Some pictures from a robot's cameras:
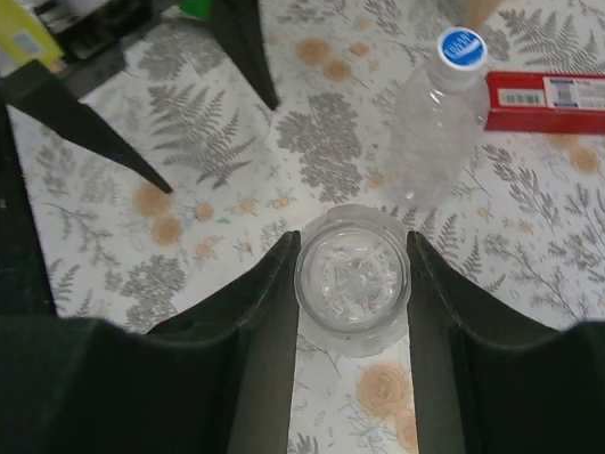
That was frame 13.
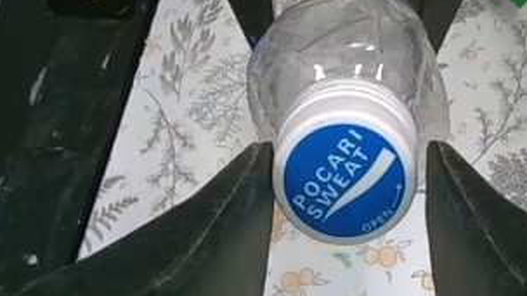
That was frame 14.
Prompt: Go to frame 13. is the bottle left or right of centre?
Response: Right

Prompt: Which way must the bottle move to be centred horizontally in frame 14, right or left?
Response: Left

